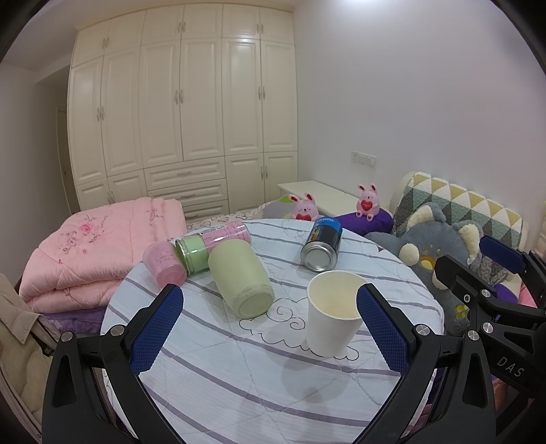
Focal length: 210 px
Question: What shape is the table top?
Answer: The table top is round.

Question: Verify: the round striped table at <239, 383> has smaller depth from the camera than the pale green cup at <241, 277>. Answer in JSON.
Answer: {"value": true}

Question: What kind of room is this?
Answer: A bedroom

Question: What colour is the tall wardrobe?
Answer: White

